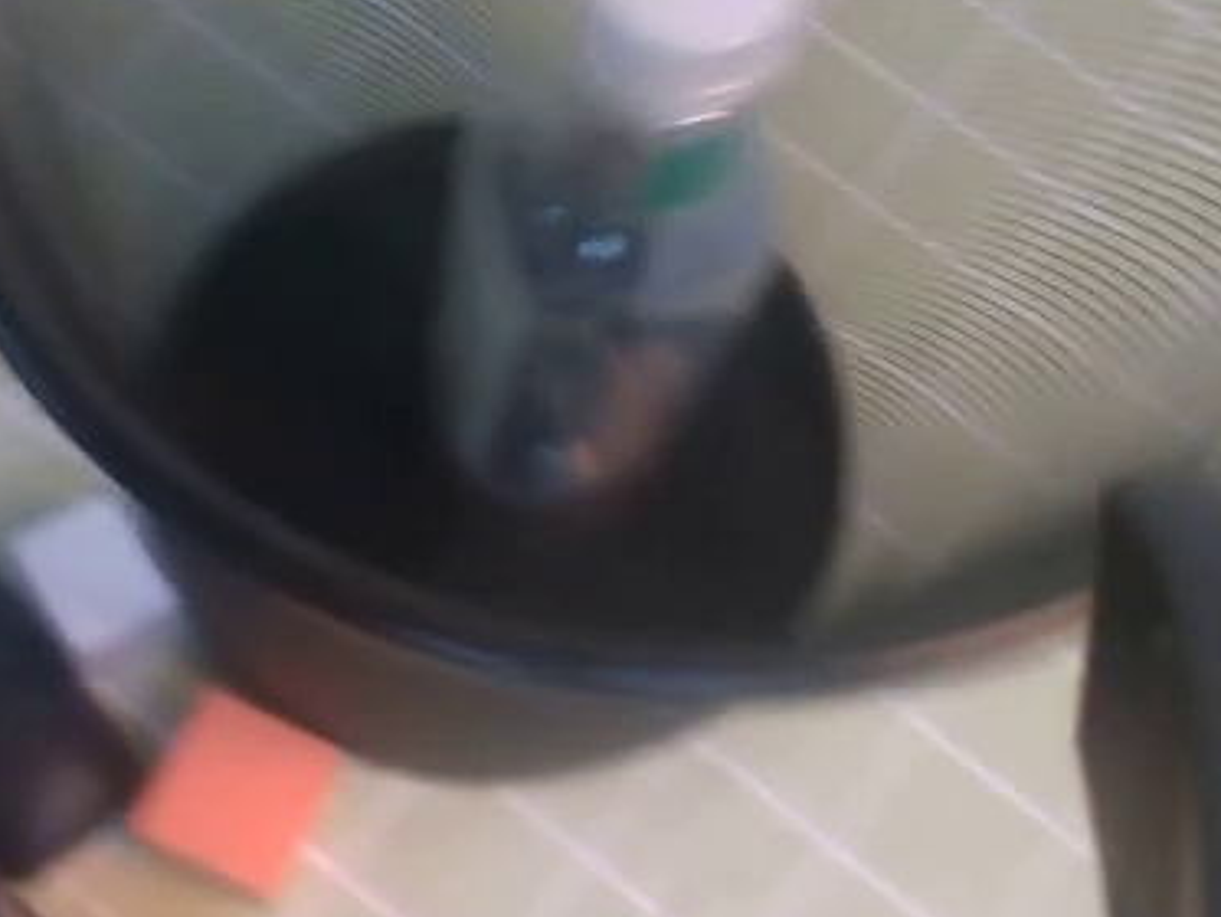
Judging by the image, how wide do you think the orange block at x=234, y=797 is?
Approx. 3.7 cm.
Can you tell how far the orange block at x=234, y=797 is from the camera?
Approx. 46.3 cm.
